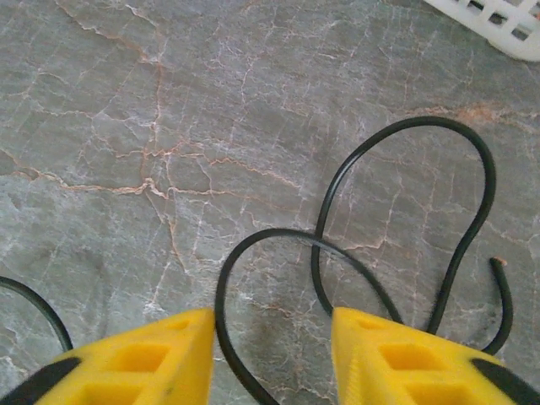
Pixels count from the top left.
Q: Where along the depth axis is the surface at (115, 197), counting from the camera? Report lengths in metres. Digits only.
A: 0.149
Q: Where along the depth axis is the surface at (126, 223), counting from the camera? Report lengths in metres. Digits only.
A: 0.145
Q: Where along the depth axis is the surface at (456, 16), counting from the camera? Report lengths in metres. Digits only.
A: 0.148
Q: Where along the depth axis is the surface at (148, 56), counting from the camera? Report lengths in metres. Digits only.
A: 0.167
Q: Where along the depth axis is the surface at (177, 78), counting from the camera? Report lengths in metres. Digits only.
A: 0.163
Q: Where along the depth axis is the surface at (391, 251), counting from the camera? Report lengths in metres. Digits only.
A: 0.135
